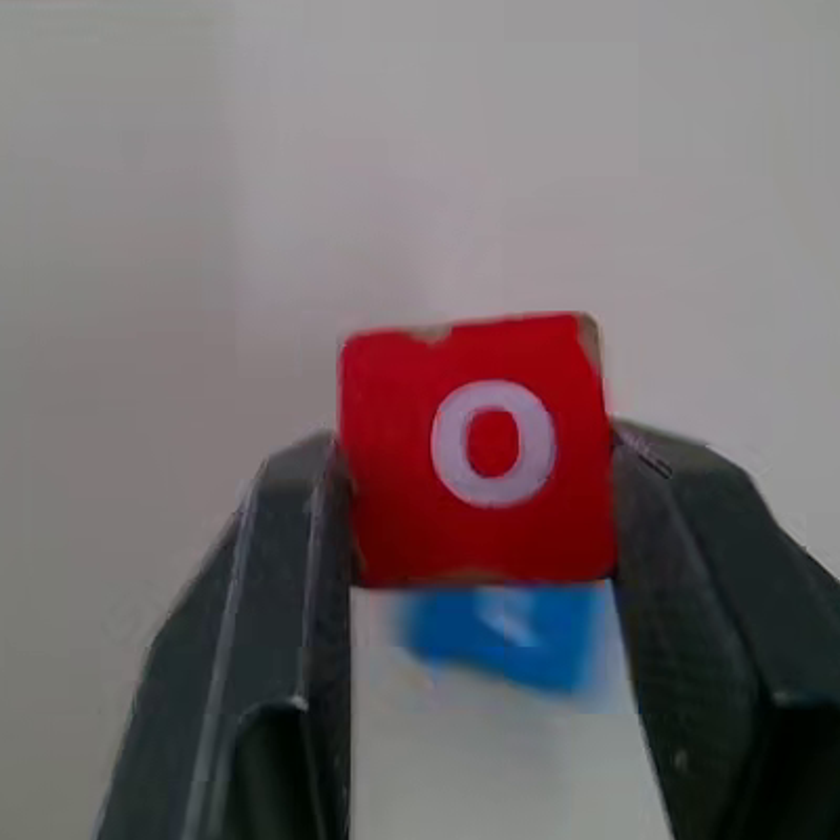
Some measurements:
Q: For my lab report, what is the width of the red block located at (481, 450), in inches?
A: 1.2 inches
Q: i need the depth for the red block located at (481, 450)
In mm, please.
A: 97 millimeters
